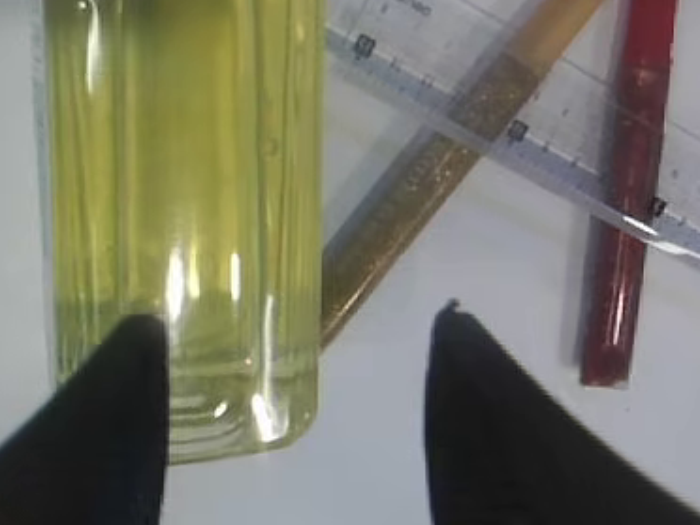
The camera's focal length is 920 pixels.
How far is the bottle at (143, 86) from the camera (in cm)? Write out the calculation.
True size ~ 5.7 cm
Endpoints: (45, 91), (320, 78)
Size in pixels = sqrt((320 - 45)**2 + (91 - 78)**2) = 275 px
Distance from the camera = focal length * true size / size in pixels = 920 * 5.7 / 275 = 19.1 cm
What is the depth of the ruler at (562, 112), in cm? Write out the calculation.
True size ~ 3.5 cm
Endpoints: (525, 176), (586, 72)
Size in pixels = sqrt((586 - 525)**2 + (176 - 72)**2) = 121 px
Distance from the camera = focal length * true size / size in pixels = 920 * 3.5 / 121 = 26.6 cm
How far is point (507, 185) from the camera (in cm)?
26.9
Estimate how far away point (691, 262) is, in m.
0.286
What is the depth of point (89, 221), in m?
0.185
